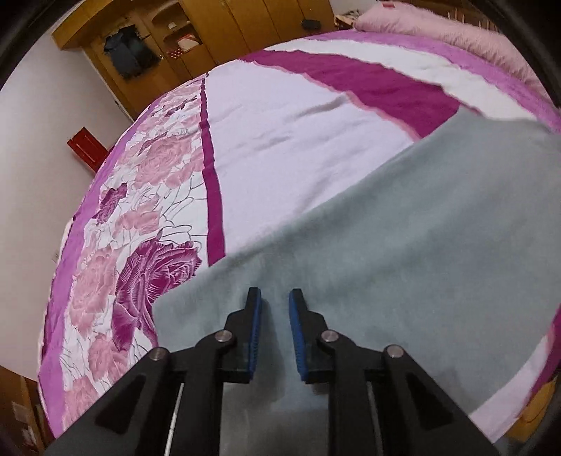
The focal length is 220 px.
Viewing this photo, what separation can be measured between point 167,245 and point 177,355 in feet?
0.443

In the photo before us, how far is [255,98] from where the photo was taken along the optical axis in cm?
31.9

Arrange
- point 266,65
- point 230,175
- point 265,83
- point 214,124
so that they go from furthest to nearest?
point 266,65 → point 265,83 → point 214,124 → point 230,175

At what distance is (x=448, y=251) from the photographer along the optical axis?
0.099 meters

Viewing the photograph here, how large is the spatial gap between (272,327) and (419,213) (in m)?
0.119

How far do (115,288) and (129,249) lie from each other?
4.7 cm

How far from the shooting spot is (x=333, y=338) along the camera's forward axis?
0.247 ft

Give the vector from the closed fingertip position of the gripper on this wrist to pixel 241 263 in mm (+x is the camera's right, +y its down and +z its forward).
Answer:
(-19, -19, 7)

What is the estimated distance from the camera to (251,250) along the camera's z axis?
0.140 m

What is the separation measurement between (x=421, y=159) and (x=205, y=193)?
20.6 cm

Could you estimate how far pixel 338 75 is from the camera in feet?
0.993

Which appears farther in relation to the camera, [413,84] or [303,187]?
[413,84]

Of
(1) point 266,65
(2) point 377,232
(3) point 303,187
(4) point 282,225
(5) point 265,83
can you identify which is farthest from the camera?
(1) point 266,65

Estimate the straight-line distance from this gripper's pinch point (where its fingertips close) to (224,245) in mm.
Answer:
55

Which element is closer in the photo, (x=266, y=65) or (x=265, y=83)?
(x=265, y=83)

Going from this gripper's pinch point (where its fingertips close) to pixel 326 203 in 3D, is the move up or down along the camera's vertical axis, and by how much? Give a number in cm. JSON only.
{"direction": "up", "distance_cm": 6.0}

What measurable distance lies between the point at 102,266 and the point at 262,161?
0.233m

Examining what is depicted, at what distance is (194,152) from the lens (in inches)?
10.74

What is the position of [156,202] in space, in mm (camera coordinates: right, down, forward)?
(-141, -46, 237)

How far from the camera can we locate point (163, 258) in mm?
175

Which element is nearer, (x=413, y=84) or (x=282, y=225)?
(x=282, y=225)

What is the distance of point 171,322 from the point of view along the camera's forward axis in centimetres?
12.9

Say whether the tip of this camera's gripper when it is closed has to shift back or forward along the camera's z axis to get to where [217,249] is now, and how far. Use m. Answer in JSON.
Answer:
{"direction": "forward", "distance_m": 0.029}

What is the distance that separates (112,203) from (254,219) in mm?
297

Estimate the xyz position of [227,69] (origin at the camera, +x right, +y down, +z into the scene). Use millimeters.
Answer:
(-187, -736, 701)

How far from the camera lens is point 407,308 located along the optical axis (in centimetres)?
9.4

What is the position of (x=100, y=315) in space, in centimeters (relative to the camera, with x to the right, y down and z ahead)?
(-18.4, 8.2, 16.7)
